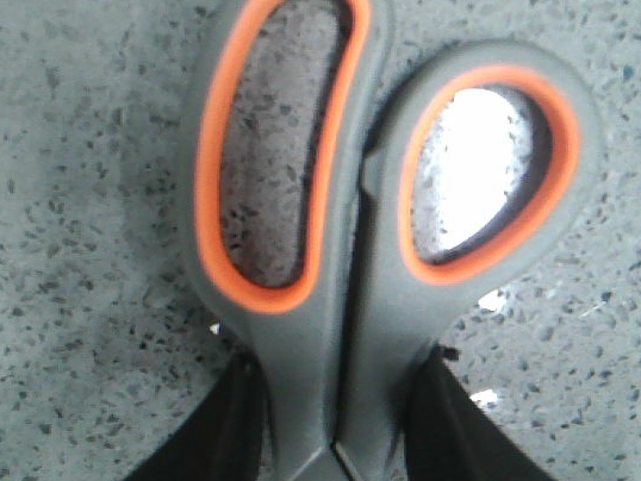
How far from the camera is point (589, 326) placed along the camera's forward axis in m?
0.12

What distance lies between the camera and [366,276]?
114 millimetres

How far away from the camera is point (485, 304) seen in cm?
12.5

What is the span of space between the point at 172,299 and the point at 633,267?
0.320 feet

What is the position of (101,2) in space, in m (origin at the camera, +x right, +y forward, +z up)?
(-0.043, 0.117, 0.046)

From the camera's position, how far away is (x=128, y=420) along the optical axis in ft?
0.42

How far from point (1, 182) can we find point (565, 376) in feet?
0.41

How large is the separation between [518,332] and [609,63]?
0.191 feet

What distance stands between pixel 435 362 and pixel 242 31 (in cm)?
7.1

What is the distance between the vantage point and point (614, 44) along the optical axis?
0.12 m

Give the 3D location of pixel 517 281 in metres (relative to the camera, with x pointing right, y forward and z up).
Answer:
(0.042, 0.124, -0.009)

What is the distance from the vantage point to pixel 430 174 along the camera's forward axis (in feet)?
0.40

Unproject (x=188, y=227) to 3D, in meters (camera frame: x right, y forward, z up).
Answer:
(-0.026, 0.115, 0.002)

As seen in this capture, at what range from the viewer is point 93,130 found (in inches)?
4.75

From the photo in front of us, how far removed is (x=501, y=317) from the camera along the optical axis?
125mm

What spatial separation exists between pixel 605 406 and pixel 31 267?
126 millimetres

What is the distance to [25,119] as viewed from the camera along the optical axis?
121 millimetres
